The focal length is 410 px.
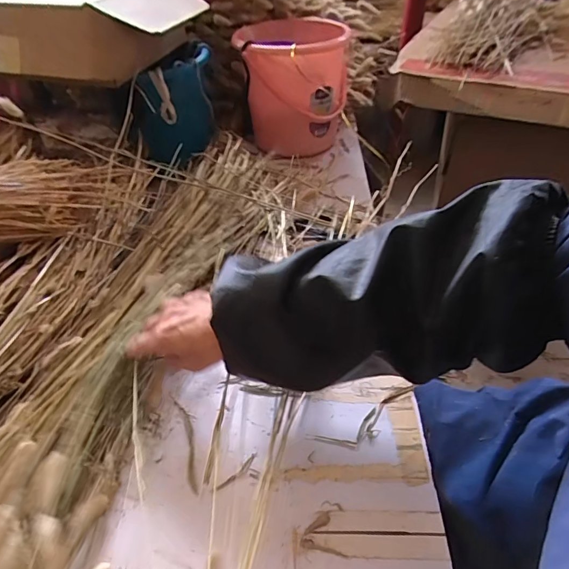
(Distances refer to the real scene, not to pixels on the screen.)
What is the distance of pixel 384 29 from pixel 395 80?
2.790ft

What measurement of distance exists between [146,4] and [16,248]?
1.264 feet

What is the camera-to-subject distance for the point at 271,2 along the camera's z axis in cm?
84.1

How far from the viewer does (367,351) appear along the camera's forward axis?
1.040 ft

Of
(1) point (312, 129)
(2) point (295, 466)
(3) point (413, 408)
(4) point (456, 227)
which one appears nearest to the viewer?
(4) point (456, 227)

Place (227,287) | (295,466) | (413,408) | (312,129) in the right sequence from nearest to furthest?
(227,287) → (295,466) → (413,408) → (312,129)

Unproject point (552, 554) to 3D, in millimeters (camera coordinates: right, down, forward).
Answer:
(130, 131, 175)

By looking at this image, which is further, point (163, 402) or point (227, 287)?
point (163, 402)

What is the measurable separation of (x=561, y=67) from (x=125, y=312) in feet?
3.131

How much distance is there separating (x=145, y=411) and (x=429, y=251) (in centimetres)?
32.3

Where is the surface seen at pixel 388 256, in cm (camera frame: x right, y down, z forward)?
(7.5, -1.8, 30.0)

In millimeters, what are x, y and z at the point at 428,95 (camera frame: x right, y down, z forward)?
(288, -364, 872)

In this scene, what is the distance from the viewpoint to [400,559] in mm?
306

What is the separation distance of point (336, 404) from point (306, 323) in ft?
0.503

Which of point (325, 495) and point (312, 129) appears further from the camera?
point (312, 129)

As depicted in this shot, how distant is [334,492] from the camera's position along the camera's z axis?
353mm

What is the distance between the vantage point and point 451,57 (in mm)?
897

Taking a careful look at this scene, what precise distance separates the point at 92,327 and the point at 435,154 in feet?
5.099

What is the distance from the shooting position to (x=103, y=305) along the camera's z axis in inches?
20.08

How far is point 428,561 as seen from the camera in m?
0.303

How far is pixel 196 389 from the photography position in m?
0.457

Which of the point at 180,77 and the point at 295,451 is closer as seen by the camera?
the point at 295,451

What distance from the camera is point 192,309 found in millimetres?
388
